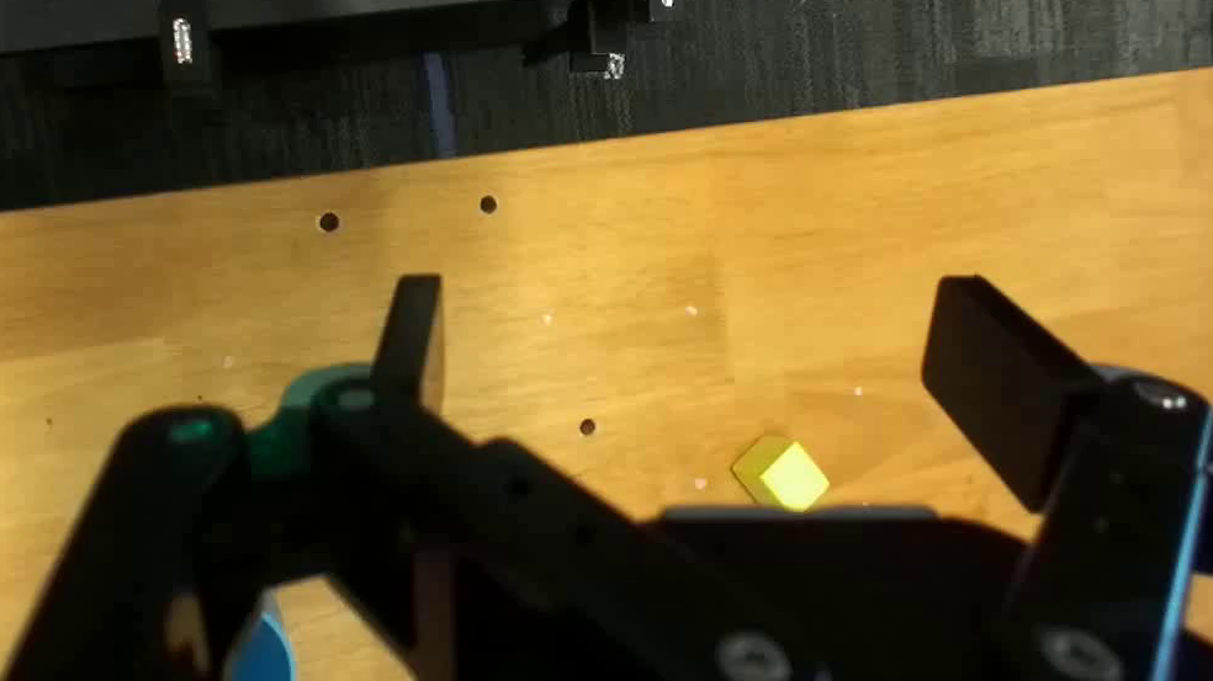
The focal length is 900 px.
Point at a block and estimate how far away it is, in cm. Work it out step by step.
Pixel: (777, 469)
Edges: (754, 498), (808, 453)
Apparent size = sqrt((808 - 754)**2 + (498 - 453)**2) = 70 px
Physical size ~ 4.0 cm
Distance from the camera = focal length * physical size / apparent size = 900 * 4.0 / 70 = 51.4 cm
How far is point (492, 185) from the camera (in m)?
0.49
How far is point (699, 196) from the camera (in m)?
0.52
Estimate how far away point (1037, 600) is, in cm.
7.3
